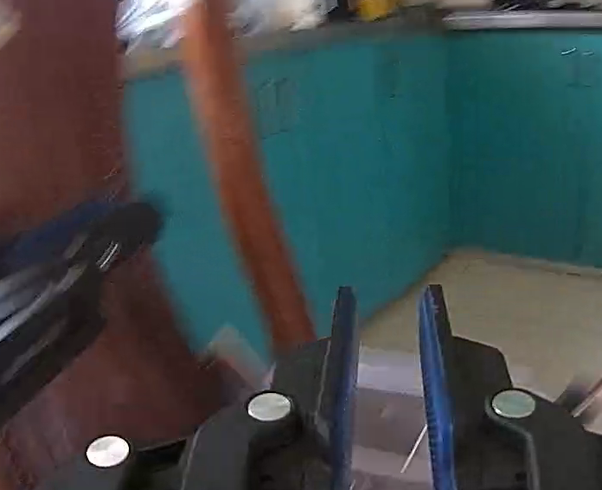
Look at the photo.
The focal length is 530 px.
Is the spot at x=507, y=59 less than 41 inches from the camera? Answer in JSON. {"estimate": false}
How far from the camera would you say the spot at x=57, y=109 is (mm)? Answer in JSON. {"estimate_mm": 301}
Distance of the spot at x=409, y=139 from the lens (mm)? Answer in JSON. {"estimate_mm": 1410}
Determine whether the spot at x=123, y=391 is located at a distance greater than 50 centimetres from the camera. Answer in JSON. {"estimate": false}
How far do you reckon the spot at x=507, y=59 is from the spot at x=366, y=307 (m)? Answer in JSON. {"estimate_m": 0.800}
